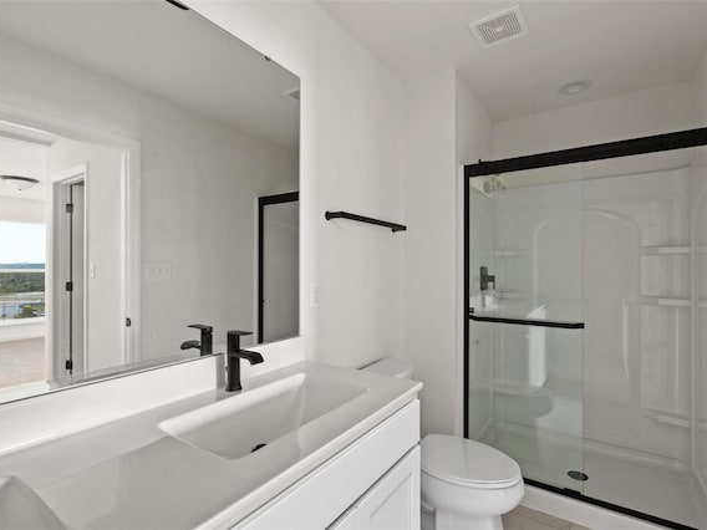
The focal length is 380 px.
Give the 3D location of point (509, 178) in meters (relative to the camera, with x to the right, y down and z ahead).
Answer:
(0.91, -0.50, 2.16)

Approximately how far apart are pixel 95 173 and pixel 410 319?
1.72 meters

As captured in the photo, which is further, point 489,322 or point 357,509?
point 489,322

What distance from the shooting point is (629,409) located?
7.38 ft

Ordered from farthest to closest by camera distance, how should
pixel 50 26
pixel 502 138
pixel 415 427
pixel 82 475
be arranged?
pixel 502 138, pixel 415 427, pixel 50 26, pixel 82 475

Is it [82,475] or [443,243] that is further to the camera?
[443,243]

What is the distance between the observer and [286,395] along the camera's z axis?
1248mm

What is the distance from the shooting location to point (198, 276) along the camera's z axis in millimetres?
1209

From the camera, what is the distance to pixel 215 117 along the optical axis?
127cm

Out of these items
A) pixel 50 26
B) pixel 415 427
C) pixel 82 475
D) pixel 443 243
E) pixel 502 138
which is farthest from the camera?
pixel 502 138

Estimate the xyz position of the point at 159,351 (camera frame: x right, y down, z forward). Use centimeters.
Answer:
(-54, 24, 110)

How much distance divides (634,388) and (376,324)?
168 cm

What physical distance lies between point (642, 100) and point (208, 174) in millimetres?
2710

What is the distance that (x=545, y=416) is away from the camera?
7.09 feet

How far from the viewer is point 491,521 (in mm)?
1494

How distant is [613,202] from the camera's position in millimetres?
2318

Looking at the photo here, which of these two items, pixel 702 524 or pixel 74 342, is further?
pixel 702 524

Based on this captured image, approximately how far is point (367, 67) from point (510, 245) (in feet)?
4.19

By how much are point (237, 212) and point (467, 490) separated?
137 cm

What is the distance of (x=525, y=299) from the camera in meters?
2.15

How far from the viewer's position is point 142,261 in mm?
1067

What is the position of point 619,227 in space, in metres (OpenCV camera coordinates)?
(1.68, -0.24, 2.32)

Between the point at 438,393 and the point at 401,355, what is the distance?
0.99ft
